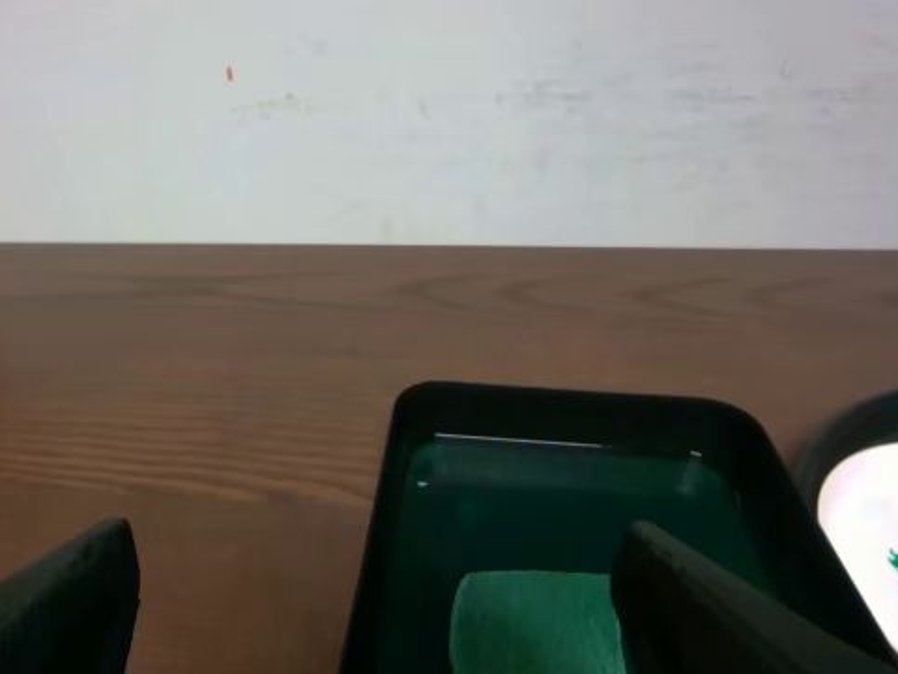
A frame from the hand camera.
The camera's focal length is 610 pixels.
**Question:** displacement to the green sponge at (534,628), fingertip origin, gripper axes
In cm, please. Round it.
**Answer:** Approximately 6 cm to the right, 12 cm down and 8 cm forward.

